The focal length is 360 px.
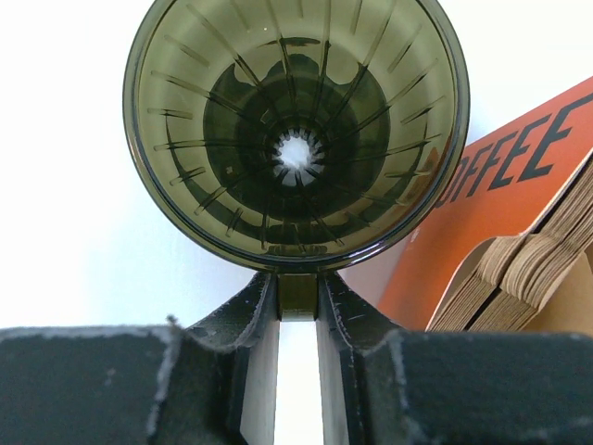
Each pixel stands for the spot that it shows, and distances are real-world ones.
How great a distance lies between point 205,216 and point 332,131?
80 millimetres

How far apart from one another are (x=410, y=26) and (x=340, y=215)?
0.08m

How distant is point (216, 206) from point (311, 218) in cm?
4.2

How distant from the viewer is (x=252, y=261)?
4.76 inches

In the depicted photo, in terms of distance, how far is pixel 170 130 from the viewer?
0.13 metres

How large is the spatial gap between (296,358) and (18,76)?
0.20 meters

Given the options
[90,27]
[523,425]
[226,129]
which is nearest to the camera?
[523,425]

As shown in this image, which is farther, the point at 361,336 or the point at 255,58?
the point at 255,58

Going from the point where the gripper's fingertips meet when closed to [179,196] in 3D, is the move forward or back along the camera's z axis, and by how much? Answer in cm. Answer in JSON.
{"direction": "back", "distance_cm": 2.4}

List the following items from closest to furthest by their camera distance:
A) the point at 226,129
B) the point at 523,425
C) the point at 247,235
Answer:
the point at 523,425 < the point at 247,235 < the point at 226,129

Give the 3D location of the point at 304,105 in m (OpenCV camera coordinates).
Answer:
(0.002, -0.058, 0.176)

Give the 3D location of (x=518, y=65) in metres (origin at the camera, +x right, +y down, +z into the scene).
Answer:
(0.122, -0.090, 0.201)

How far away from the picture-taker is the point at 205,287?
0.605ft

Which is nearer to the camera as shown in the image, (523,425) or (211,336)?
(523,425)

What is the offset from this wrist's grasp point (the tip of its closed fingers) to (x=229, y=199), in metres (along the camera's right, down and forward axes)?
(-0.029, -0.027, 0.004)

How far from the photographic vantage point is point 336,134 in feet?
0.58

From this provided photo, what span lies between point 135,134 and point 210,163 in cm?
4.1

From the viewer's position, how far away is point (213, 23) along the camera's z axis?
0.439 ft

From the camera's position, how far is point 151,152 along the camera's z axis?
0.12 meters

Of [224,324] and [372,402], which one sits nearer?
[372,402]

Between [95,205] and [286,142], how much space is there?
0.335 feet

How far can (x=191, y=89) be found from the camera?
0.470 ft

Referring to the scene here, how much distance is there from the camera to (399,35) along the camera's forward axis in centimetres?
13.2

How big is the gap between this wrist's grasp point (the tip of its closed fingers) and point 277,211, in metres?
0.03

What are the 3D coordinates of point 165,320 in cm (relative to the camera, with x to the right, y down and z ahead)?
(-6.8, 4.8, 18.2)

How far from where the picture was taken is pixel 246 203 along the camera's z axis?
159mm

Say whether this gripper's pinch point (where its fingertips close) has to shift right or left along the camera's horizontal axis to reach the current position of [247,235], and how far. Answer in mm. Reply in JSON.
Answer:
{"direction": "left", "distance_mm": 19}
